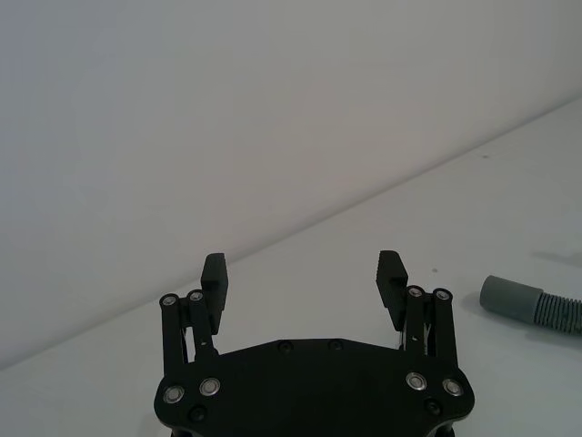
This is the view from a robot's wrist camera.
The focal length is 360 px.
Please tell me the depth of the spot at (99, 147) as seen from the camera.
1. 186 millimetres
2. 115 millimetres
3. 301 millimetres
3.
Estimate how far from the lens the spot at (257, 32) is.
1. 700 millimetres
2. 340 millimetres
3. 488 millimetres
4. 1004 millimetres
2.
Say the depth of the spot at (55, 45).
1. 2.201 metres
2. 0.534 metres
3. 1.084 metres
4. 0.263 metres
4.
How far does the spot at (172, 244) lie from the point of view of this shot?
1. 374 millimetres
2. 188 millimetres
1.
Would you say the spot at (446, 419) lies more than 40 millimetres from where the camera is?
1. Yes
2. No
1.
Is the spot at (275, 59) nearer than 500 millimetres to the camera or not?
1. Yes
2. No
1.
